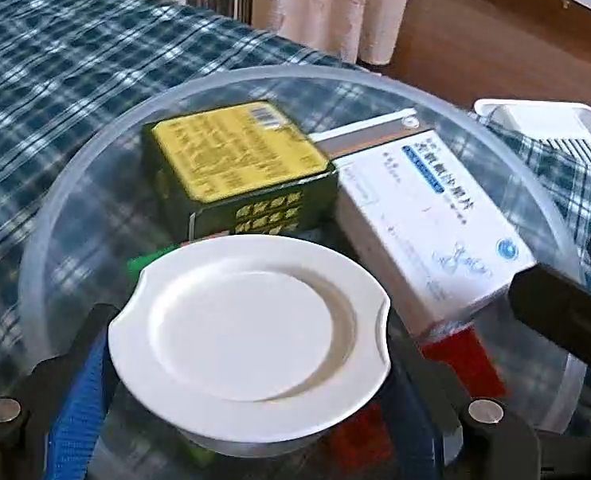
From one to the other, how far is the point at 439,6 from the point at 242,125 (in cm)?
211.3

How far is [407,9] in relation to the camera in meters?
1.893

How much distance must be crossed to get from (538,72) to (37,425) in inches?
81.67

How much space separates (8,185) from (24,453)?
194mm

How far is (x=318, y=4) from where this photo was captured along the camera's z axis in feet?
3.635

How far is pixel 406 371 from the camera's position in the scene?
3.75 inches

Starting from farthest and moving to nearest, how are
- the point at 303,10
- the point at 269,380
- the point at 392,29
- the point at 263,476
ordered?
the point at 392,29
the point at 303,10
the point at 263,476
the point at 269,380

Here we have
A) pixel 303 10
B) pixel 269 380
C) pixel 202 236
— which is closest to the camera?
pixel 269 380

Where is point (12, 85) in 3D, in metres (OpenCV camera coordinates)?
(-0.184, -0.098, 0.270)

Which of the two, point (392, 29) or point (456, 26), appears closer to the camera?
point (392, 29)

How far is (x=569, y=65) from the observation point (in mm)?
1810

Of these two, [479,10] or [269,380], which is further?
[479,10]

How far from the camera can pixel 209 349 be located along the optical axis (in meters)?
0.106

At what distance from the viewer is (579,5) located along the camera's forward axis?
1.904m

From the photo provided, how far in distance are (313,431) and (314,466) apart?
0.288ft

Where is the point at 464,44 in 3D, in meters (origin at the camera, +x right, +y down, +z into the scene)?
(0.699, -0.763, 1.779)

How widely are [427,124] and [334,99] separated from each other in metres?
0.050

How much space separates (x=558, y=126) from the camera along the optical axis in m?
0.508

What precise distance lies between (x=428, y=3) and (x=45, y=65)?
2.063 meters

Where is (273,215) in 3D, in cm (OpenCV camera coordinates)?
(-0.9, -1.0, 19.5)

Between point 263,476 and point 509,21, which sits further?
point 509,21

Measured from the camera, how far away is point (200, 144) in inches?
7.78

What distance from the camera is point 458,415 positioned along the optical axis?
82 millimetres
